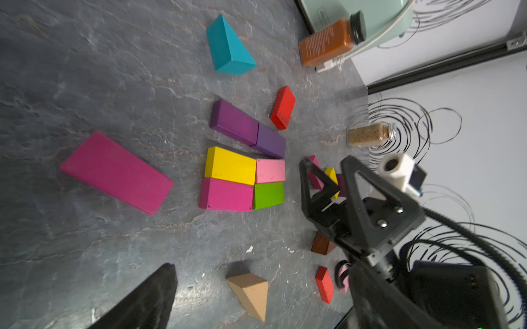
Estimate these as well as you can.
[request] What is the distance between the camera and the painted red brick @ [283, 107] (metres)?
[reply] Approx. 0.278 m.
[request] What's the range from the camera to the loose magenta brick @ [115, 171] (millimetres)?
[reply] Approx. 124 mm.
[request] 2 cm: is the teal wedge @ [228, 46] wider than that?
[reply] Yep.
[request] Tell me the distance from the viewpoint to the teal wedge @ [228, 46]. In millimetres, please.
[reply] Approx. 186 mm.
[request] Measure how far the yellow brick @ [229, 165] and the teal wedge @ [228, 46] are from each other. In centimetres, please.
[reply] Approx. 11.3 cm.
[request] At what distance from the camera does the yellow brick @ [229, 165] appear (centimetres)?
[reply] Approx. 19.7 cm.
